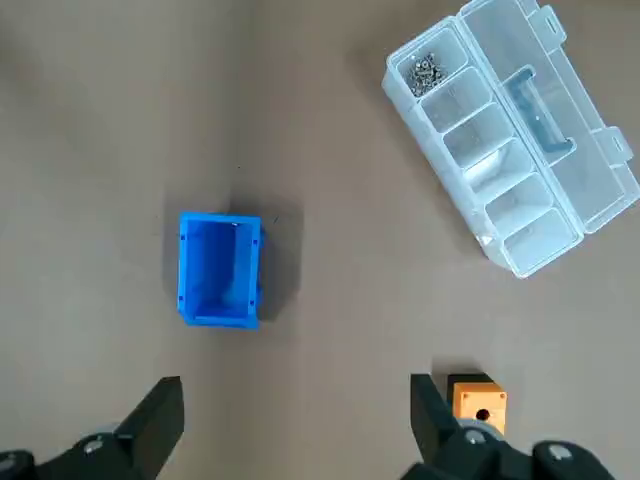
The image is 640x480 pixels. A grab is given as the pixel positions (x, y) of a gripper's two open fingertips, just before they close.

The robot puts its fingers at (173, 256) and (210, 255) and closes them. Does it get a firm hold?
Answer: Yes

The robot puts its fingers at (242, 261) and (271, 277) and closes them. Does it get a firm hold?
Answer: Yes

